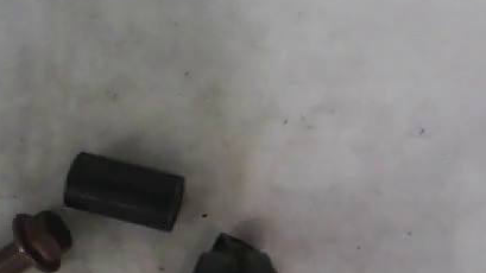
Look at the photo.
Operator: Set the gripper width for the sleeve at (125, 191): how wide is it? [centimeters] Leave out the unit.
Robot: 1.7
Operator: Along whichever side is longest, how long is the sleeve at (125, 191)? [centimeters] Leave out the unit.
Robot: 3.6
Operator: At what distance from the camera does the tabletop at (377, 48) appear? [centimeters] Leave out the unit.
Robot: 19.6
Operator: What's the camera's distance to the sleeve at (125, 191)? [centimeters] Leave out the unit.
Robot: 17.8
